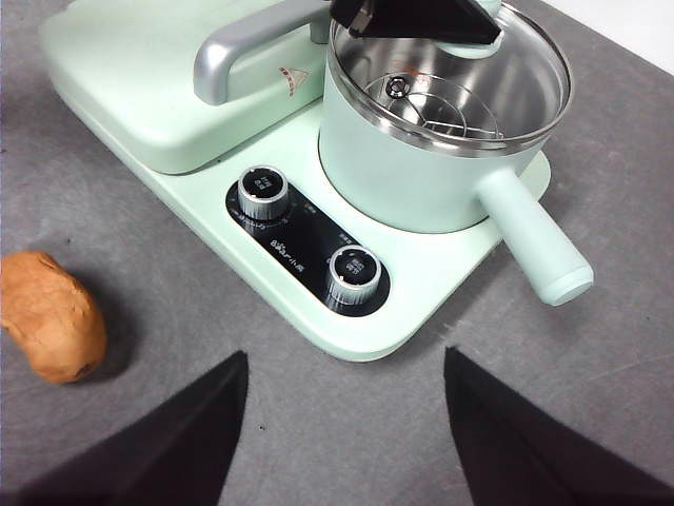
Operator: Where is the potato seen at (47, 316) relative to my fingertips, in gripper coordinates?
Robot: Left 17.5 cm, then down 6.5 cm, then forward 14.4 cm.
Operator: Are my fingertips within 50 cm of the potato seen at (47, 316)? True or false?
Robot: True.
